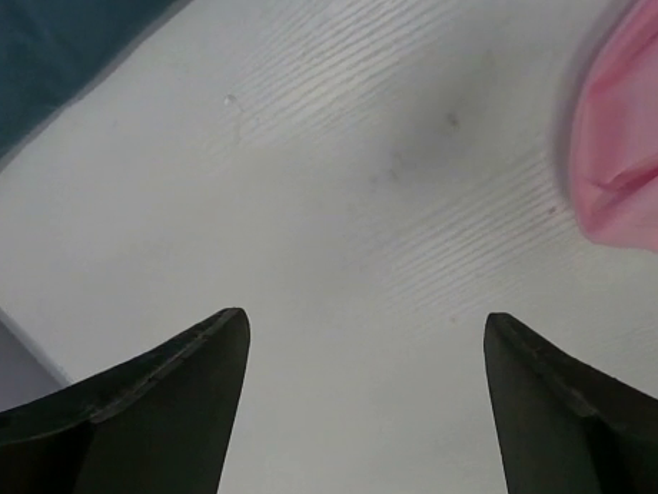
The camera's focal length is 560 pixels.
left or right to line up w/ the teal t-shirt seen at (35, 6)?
From what I can see, left.
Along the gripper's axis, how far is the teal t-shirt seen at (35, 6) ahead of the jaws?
About 145 millimeters.
